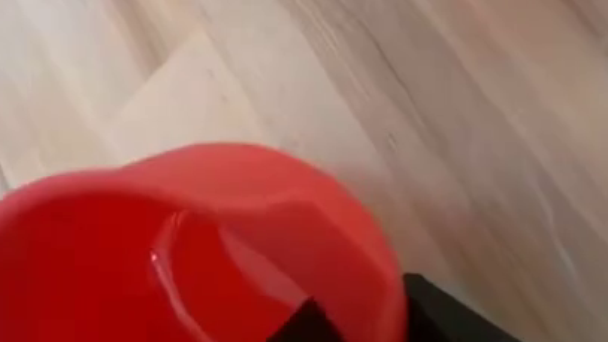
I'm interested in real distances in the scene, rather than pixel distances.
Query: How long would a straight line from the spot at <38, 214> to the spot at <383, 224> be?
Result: 6.9 cm.
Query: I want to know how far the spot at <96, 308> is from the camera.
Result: 10.5 cm.
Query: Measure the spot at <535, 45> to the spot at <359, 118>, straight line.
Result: 4.0 cm.
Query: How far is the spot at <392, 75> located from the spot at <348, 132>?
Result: 1.6 cm.
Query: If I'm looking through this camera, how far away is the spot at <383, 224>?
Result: 10.8 cm.
